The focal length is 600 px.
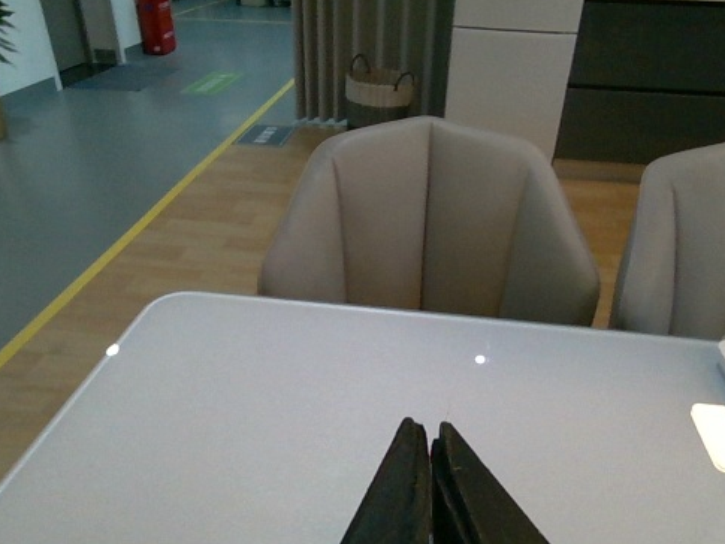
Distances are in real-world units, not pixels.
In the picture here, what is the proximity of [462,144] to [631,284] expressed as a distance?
287 mm

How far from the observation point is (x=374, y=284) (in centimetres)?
85.4

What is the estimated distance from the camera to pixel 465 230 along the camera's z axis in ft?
2.67

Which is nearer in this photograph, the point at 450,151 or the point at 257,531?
the point at 257,531

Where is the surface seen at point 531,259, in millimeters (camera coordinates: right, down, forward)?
(225, -16, 795)

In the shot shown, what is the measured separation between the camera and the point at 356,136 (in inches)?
31.71

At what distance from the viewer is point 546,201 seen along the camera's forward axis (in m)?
0.78

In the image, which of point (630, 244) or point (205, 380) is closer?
point (205, 380)

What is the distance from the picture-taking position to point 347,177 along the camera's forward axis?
0.81m

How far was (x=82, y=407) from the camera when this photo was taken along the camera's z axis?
59.8cm

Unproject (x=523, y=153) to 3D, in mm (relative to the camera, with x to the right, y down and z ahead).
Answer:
(211, -154, 786)

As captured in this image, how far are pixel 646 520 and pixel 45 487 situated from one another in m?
0.52

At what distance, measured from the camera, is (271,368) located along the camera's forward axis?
0.66m

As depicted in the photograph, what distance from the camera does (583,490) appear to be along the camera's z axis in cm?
51.1

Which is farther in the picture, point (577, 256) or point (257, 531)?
point (577, 256)

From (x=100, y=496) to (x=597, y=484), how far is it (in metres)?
0.43

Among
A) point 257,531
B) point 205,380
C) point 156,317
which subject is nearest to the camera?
point 257,531

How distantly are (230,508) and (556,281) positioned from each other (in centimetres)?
50.6

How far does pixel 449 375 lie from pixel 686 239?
0.37 m

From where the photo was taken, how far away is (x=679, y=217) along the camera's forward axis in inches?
29.66

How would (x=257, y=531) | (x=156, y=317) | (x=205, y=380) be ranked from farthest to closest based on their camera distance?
(x=156, y=317) > (x=205, y=380) > (x=257, y=531)

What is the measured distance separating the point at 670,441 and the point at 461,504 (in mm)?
587

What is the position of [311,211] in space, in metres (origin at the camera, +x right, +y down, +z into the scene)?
(-0.069, -0.081, 0.819)
